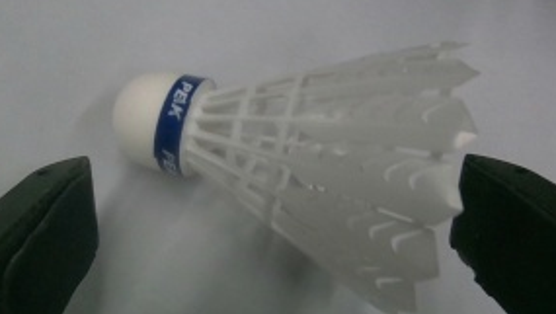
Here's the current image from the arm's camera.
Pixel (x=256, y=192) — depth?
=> Approximately 96 mm.
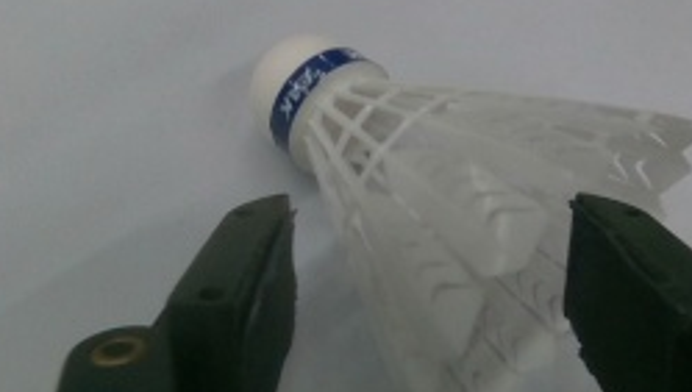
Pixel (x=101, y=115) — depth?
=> Approximately 138 mm.
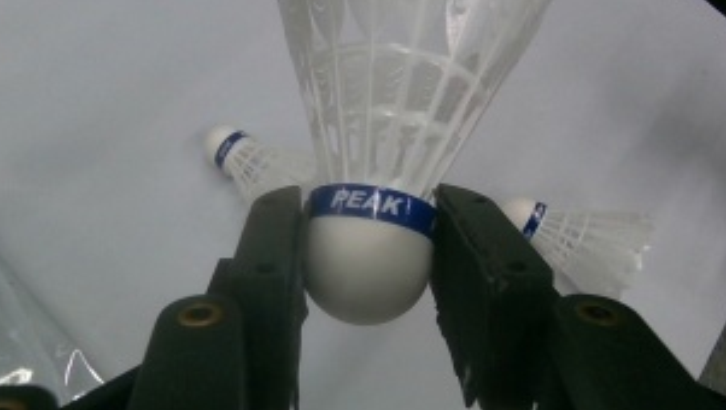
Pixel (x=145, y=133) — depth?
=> Approximately 296 mm.
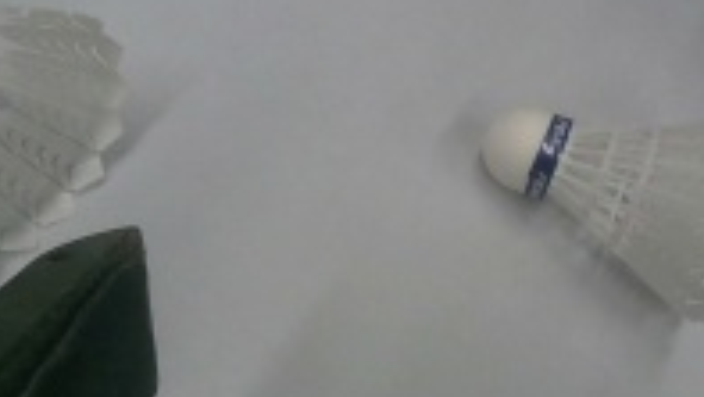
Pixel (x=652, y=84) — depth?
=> Approximately 282 mm.
